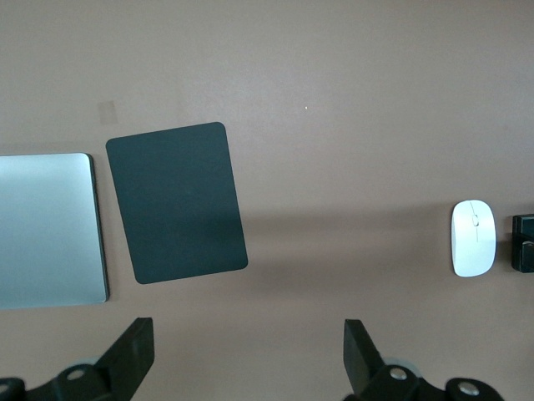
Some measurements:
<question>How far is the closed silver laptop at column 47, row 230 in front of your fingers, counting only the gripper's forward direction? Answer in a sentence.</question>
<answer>The fingertips would come level with the closed silver laptop at column 47, row 230 after a forward move of 27.3 centimeters.</answer>
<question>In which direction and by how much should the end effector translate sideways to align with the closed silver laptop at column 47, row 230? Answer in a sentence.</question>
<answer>Measured left/right from the fingertips, the closed silver laptop at column 47, row 230 sits 29.3 centimeters left.</answer>
